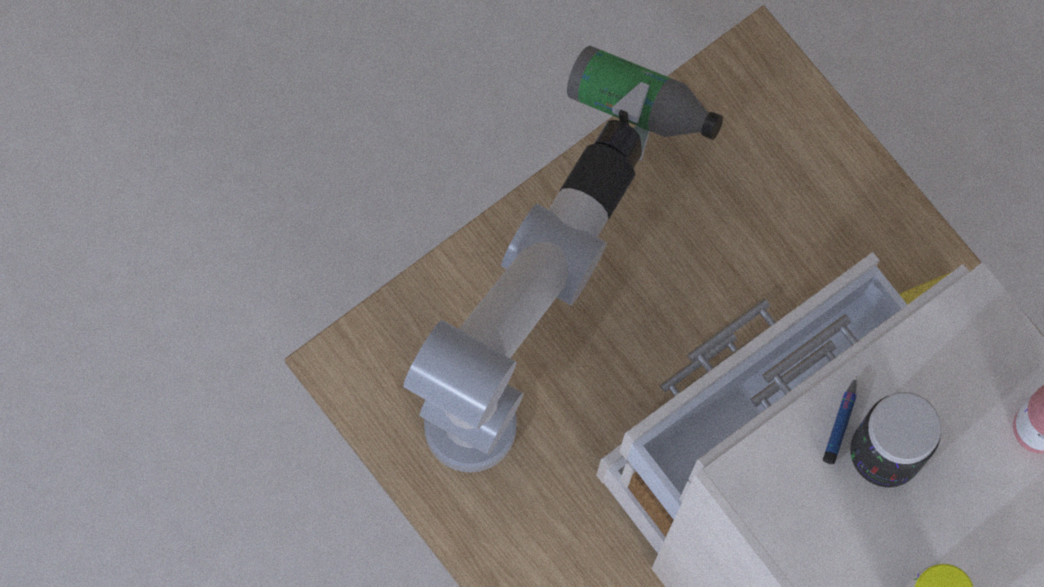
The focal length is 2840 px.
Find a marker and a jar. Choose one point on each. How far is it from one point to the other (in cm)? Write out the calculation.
Marker: at (841, 423), depth ≈ 277.0 cm
Jar: at (895, 439), depth ≈ 265.9 cm
Offset across the image ≈ 4.0 cm
Depth offset = 277.0 - 265.9 = 11.1 cm
Total distance = √(offset across the image² + depth offset²) = √(4.0² + 11.1²) = 11.8 cm
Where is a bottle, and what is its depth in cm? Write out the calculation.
Location: (662, 99)
Edge pixels: (572, 68), (720, 129)
Size in pixels = √((720 - 572)² + (129 - 68)²) = 160 px
Physical size ≈ 18.5 cm
Depth = focal length × physical size / size in pixels = 2840 × 18.5 / 160 = 328.4 cm
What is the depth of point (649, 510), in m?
3.17
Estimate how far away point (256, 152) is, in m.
4.21
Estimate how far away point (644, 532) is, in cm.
328.6
